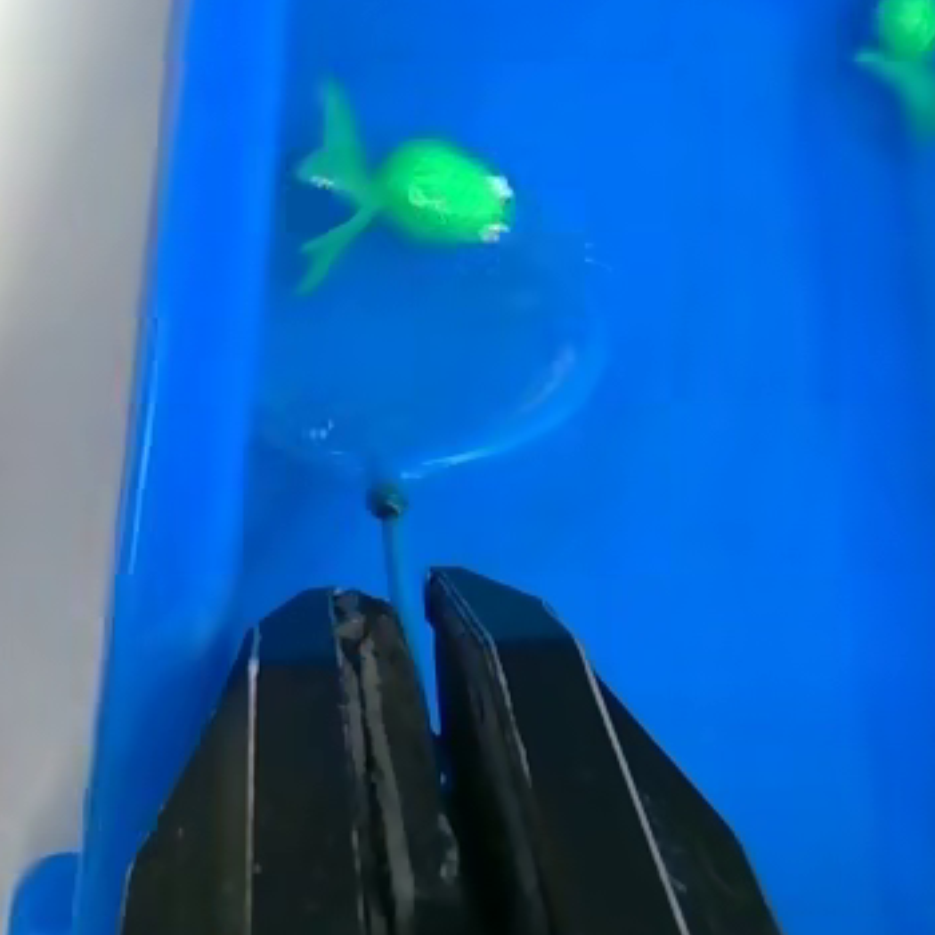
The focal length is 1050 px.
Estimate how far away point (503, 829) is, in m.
0.063
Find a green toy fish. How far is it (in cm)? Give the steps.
Location: (431, 191)
Opposite edges: (324, 188), (508, 188)
Apparent size = 508 − 324 = 184 px
True size ≈ 2.9 cm
Distance from the camera = focal length × true size / apparent size = 1050 × 2.9 / 184 = 16.5 cm
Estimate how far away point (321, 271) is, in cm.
15.5
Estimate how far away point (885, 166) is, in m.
0.204
